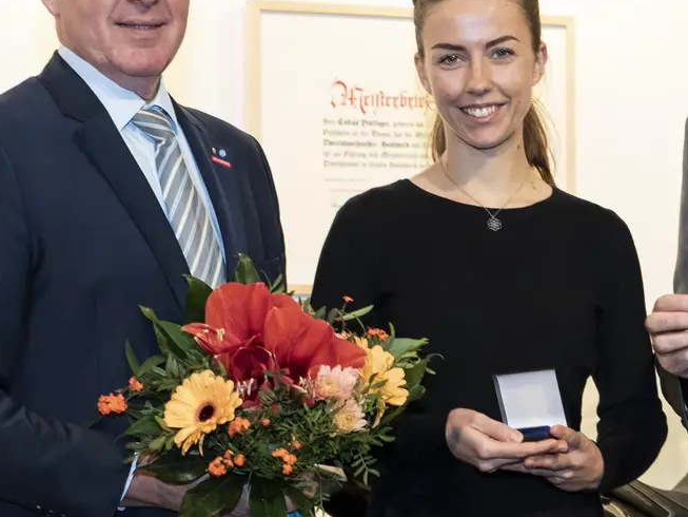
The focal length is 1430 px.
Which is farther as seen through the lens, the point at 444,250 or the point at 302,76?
the point at 302,76

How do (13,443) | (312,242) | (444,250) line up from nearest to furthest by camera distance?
(13,443) < (444,250) < (312,242)

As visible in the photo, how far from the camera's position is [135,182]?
6.99 ft

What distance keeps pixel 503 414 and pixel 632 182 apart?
2.25 metres

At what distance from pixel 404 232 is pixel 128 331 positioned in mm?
603

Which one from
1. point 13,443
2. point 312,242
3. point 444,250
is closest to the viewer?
point 13,443

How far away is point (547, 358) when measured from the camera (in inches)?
95.7

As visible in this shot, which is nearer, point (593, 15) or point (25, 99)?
point (25, 99)

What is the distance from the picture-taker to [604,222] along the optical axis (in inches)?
101

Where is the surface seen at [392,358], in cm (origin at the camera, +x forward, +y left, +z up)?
(205, -7, -14)

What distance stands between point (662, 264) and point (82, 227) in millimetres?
2735

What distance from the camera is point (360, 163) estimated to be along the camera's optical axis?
424 centimetres

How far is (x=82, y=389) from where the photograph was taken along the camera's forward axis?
6.80ft

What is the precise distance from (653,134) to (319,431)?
2.78 m

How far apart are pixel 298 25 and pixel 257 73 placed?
0.62 feet

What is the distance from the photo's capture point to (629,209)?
442cm

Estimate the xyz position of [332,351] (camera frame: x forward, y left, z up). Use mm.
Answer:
(1956, 15, -127)

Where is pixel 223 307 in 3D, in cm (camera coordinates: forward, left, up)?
(194, 16, -7)

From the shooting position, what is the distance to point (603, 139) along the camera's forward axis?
174 inches

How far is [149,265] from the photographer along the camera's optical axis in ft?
6.87

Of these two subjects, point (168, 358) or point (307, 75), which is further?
point (307, 75)

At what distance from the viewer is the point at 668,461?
440 cm

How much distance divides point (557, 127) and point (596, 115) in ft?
0.46
